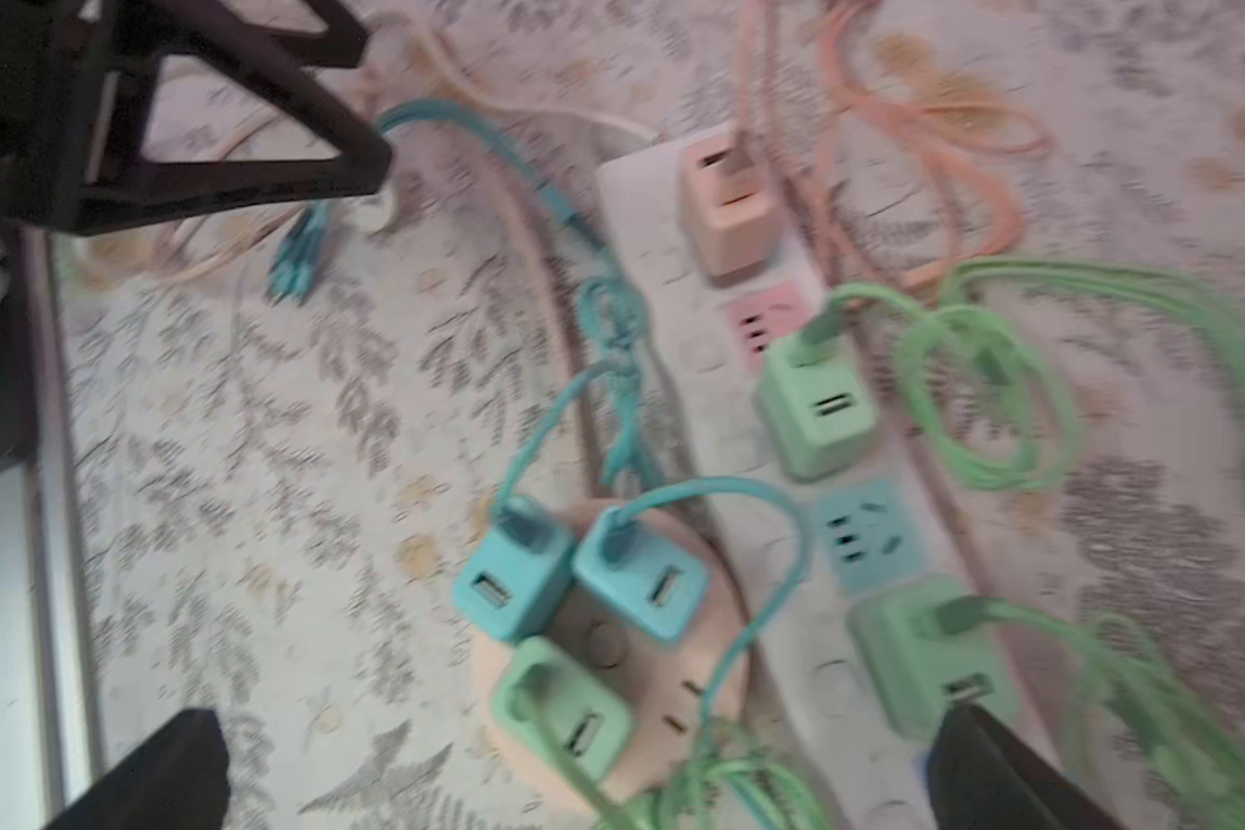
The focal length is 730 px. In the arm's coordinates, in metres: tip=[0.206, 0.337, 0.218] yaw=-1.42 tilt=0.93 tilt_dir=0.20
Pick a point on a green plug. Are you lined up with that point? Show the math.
Green plug: at (565, 719)
Spot straight below the gripper: (602, 740)
Offset right in the image ≈ -0.010 m
Offset up in the image ≈ 0.005 m
Image right, in the arm's axes = (cos(yaw), sin(yaw)) = (cos(-1.42), sin(-1.42)) = (0.150, -0.989)
Image up, in the arm's axes = (-sin(yaw), cos(yaw)) = (0.989, 0.150)
Move = offset right * image right + offset up * image up = -0.010 * (0.150, -0.989) + 0.005 * (0.989, 0.150) = (0.003, 0.011) m
Target = tip + move = (0.206, 0.337) + (0.003, 0.011) = (0.209, 0.348) m
Length of the move = sqrt(0.003^2 + 0.011^2) = 0.011 m
Lined up (within 0.02 m)? 0.011 < 0.02, so yes
